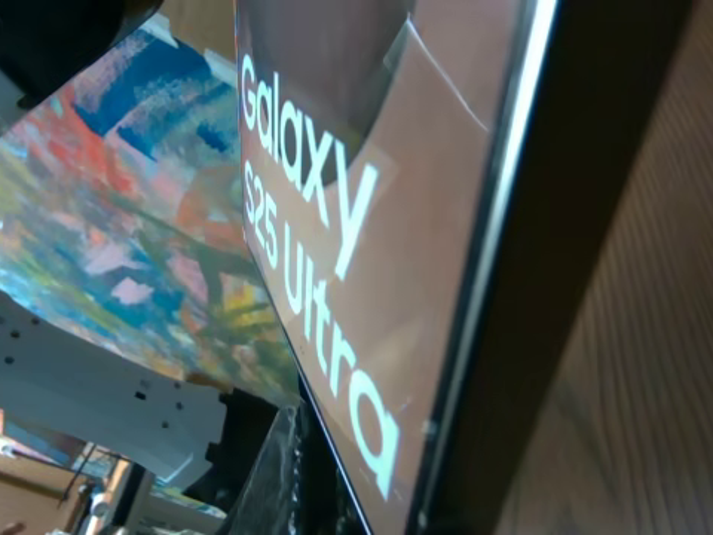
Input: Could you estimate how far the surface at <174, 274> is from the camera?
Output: 1.21 metres
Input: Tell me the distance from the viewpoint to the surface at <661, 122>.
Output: 0.36 metres
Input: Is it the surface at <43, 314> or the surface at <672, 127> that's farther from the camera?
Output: the surface at <43, 314>
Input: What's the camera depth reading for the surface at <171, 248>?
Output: 1.14 metres
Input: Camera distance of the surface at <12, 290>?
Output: 1.37 metres
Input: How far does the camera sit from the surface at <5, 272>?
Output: 1.30 metres
